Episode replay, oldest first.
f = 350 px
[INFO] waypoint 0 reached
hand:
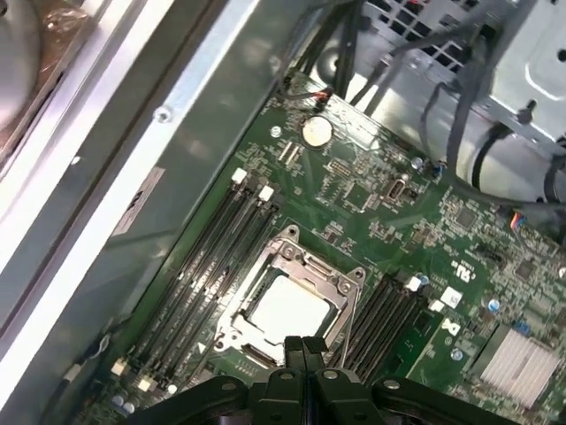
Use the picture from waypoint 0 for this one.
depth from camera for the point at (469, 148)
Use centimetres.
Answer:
26.4
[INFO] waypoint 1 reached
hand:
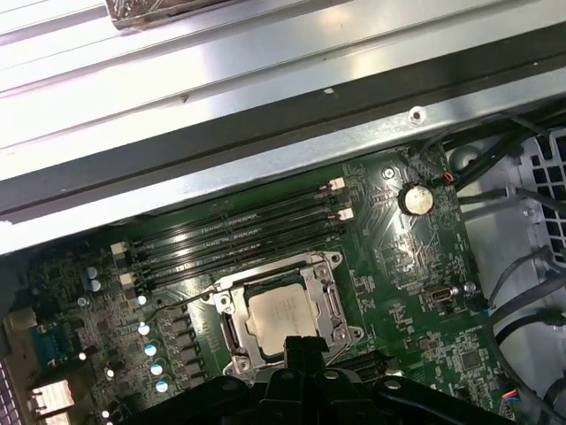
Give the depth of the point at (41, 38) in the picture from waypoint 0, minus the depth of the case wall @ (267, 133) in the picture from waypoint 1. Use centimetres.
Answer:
15.4
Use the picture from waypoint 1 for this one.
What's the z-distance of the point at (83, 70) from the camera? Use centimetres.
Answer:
26.5
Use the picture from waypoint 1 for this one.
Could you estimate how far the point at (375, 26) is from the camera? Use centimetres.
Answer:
27.1
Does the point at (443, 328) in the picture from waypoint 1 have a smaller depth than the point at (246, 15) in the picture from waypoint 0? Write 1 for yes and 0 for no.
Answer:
0
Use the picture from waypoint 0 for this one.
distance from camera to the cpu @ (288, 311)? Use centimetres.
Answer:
24.2
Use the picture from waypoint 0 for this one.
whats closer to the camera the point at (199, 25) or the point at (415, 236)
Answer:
point at (199, 25)
